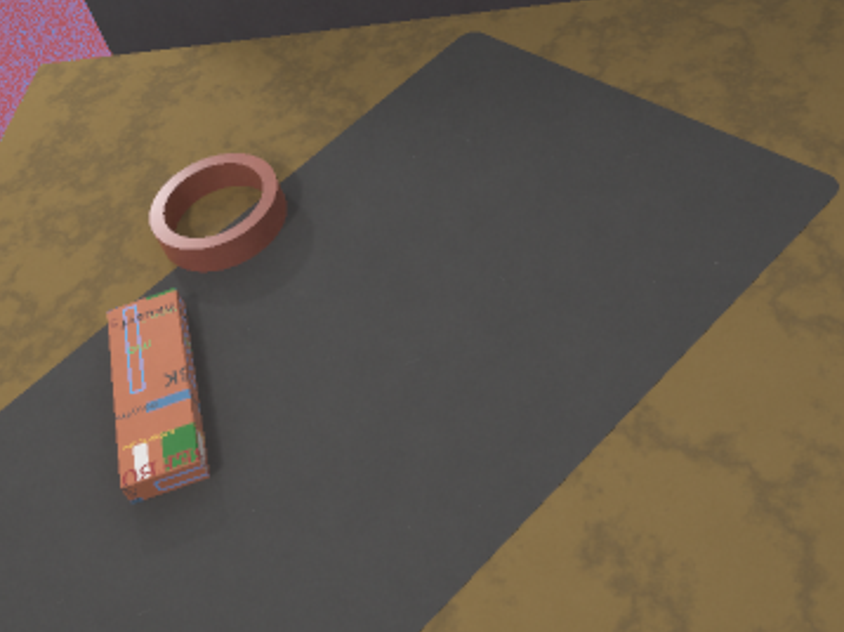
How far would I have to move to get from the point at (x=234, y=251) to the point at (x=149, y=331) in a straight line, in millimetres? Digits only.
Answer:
85
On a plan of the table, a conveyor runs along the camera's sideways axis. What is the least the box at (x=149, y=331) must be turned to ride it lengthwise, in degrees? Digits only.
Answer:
76
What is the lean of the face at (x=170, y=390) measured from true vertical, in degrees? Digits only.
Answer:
90
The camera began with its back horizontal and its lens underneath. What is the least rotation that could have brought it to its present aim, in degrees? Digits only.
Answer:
42
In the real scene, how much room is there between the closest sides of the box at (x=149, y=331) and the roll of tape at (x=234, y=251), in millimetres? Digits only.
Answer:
30
